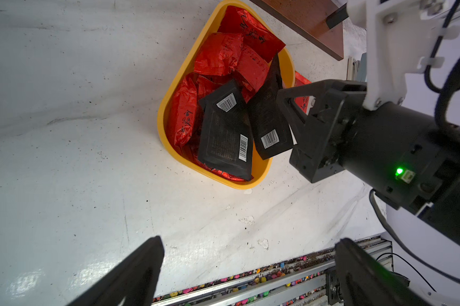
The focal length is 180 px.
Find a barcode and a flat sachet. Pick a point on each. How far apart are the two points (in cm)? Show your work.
Barcode: pixel (243, 148), depth ≈ 25.6 cm
Flat sachet: pixel (269, 119), depth ≈ 23.4 cm
Difference across the image ≈ 5.0 cm
Depth difference = 25.6 - 23.4 = 2.2 cm
Distance = sqrt(difference across the image^2 + depth difference^2) = sqrt(5.0^2 + 2.2^2) = 5.5 cm
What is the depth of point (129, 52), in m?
0.23
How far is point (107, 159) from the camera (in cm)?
21.1
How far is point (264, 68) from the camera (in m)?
0.29
